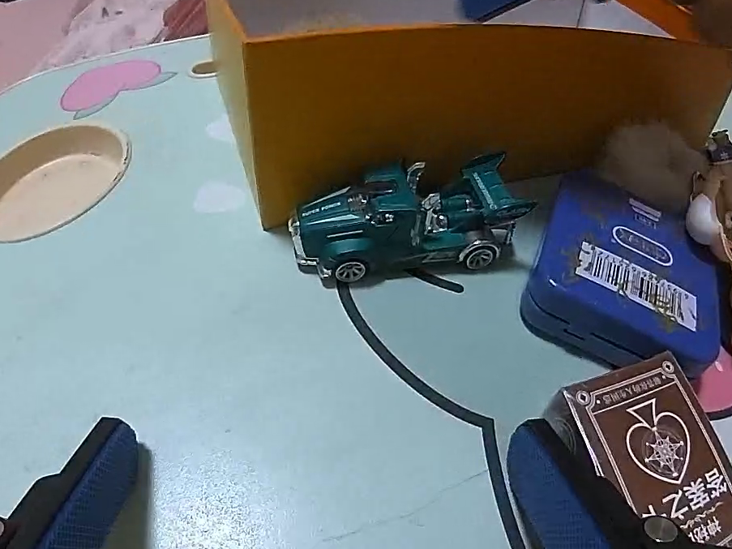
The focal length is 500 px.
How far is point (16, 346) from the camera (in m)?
0.136
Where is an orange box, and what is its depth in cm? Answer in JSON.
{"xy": [343, 77], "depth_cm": 12.2}
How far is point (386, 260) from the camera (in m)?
0.147
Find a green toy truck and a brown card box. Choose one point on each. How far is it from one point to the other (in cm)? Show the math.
Green toy truck: pixel (370, 227), depth ≈ 14.1 cm
Brown card box: pixel (644, 428), depth ≈ 9.4 cm
Offset in the image plane ≈ 7.9 cm
Depth offset = 14.1 − 9.4 = 4.7 cm
Total distance = √(offset in the image plane² + depth offset²) = √(7.9² + 4.7²) = 9.2 cm
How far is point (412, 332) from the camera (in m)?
0.140
